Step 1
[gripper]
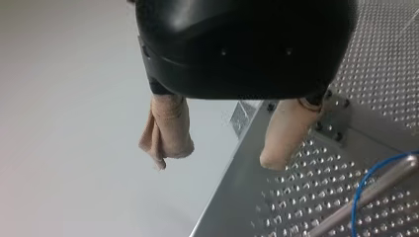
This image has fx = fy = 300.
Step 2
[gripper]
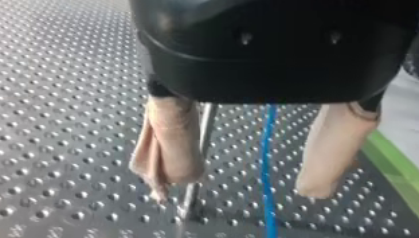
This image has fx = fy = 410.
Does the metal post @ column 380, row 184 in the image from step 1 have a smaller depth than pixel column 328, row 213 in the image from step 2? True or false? true
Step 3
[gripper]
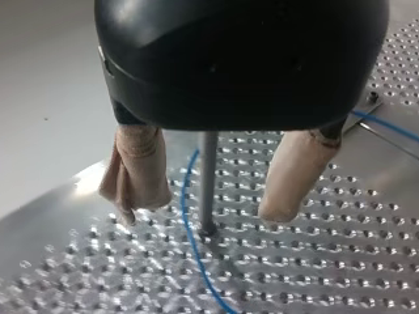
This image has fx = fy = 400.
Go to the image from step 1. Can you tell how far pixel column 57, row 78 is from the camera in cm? 50.9
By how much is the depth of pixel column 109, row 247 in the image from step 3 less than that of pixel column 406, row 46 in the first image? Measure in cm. 36.0
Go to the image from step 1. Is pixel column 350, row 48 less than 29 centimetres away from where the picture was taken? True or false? false
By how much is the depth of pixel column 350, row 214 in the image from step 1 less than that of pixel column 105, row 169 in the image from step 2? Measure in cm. 4.0
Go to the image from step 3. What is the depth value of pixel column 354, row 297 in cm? 27.8
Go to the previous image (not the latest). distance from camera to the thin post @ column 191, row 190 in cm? 27.0
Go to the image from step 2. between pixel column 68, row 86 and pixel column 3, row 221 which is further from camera pixel column 68, row 86
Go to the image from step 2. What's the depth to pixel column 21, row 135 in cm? 32.3
